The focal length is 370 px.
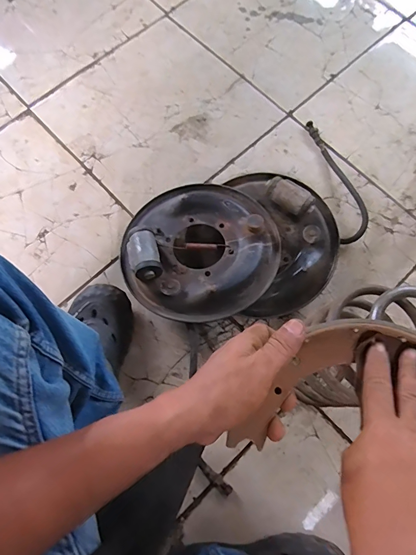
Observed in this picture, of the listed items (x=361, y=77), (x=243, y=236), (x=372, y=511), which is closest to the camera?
(x=372, y=511)

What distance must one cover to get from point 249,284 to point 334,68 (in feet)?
1.886

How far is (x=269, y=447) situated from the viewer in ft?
2.050

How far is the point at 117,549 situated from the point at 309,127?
779mm

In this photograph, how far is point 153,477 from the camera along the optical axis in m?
0.436

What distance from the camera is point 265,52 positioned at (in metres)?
0.857

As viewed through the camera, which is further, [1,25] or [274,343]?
[1,25]

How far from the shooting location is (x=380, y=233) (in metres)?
0.729

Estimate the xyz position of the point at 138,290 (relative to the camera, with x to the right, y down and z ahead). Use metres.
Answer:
(-0.115, 0.022, 0.625)

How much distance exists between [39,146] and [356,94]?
69.1 cm

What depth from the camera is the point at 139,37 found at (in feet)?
2.868

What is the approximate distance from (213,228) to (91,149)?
32.0cm

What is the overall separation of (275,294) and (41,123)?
624 mm

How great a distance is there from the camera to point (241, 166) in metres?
0.769

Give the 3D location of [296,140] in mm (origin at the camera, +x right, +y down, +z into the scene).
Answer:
(187, -289, 788)

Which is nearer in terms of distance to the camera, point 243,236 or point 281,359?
point 281,359

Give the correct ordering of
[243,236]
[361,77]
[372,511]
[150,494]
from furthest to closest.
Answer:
1. [361,77]
2. [243,236]
3. [150,494]
4. [372,511]

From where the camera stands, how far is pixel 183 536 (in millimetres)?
585

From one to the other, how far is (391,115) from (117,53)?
0.628 meters

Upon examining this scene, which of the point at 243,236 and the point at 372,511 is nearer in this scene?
the point at 372,511

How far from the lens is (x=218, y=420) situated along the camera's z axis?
0.283m

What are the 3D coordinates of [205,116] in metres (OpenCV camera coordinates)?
(-0.006, -0.347, 0.808)

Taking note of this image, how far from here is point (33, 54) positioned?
0.863 metres
